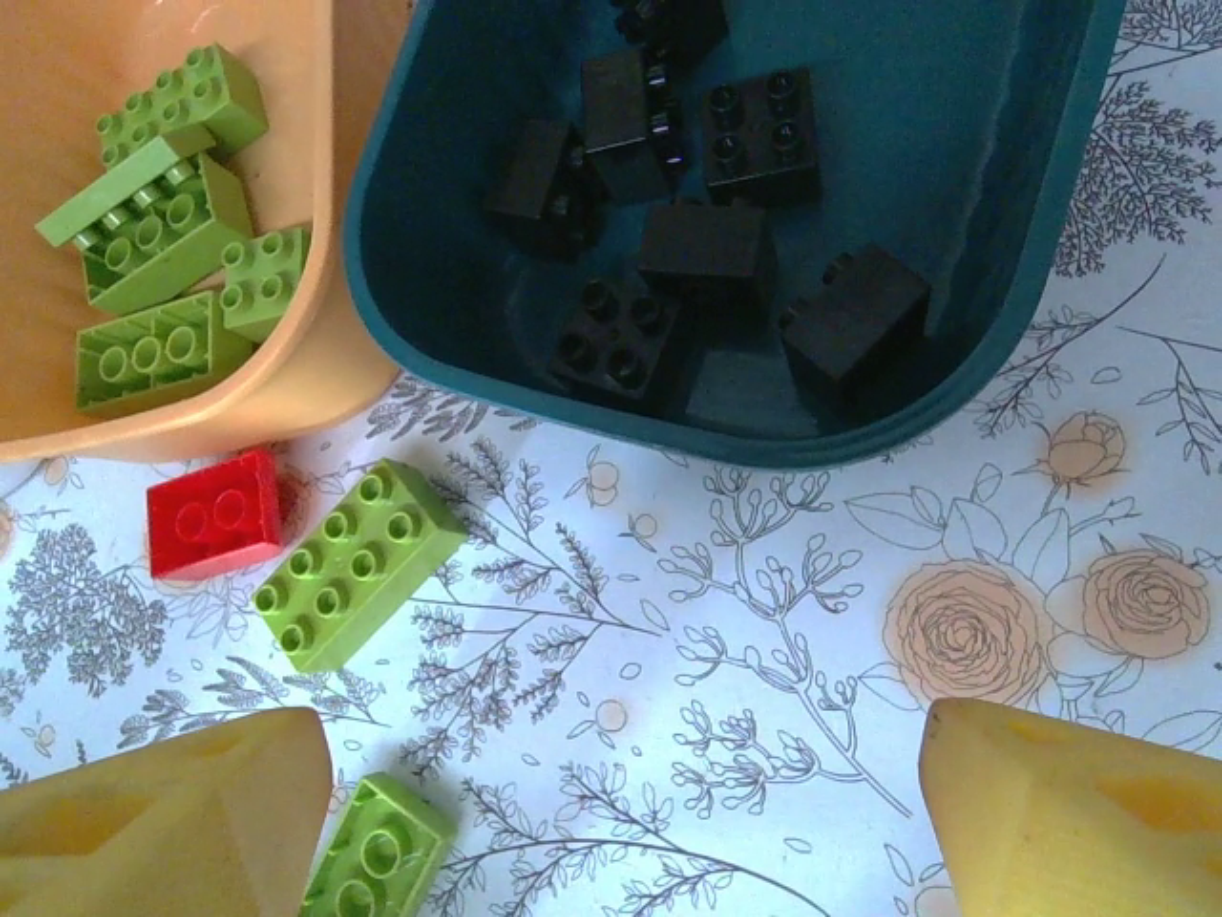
Which half of the picture (left or right) would you mask so that the lime-green lego located at (392, 530) stays visible?
[a] left
[b] right
Answer: [b] right
To help someone find the lime oblong brick located at (155, 358), should I tell them to look right of the lime-green lego located at (392, 530) in the image?
[a] no
[b] yes
Answer: [a] no
Turn the image upside down: which of the lime oblong brick located at (155, 358) or the lime-green lego located at (392, 530) would now appear lower?
[a] the lime-green lego
[b] the lime oblong brick
Answer: [b] the lime oblong brick
